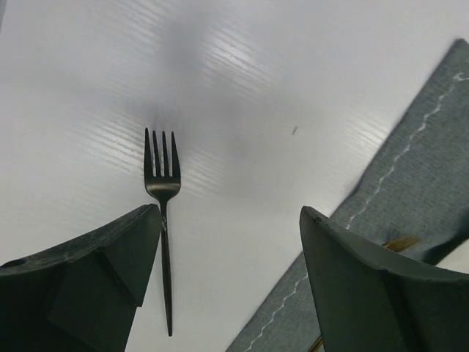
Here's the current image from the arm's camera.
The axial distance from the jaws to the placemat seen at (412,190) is 7.6 centimetres.
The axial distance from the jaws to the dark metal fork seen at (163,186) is 4.9 centimetres.
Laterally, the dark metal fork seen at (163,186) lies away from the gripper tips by 5.1 centimetres left.
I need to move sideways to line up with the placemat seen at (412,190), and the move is 16.4 centimetres right.
